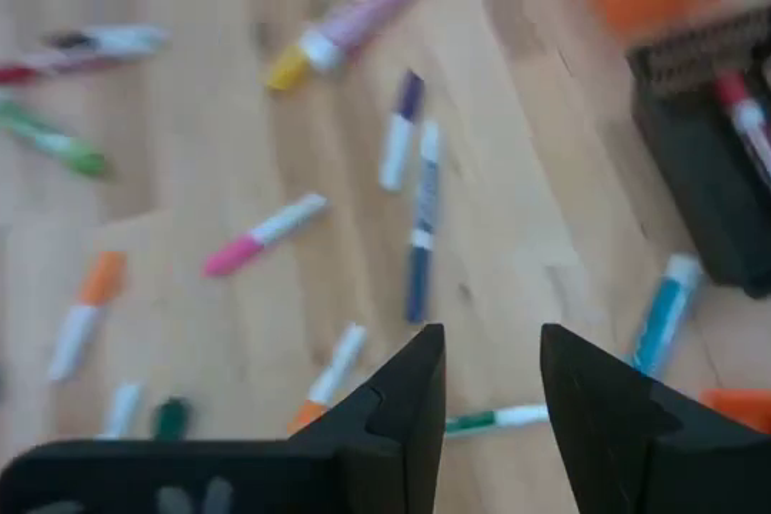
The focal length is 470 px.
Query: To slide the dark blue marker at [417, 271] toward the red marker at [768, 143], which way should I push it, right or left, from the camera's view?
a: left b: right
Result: b: right
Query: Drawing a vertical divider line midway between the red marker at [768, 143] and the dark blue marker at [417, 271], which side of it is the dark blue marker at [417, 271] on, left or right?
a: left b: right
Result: a: left
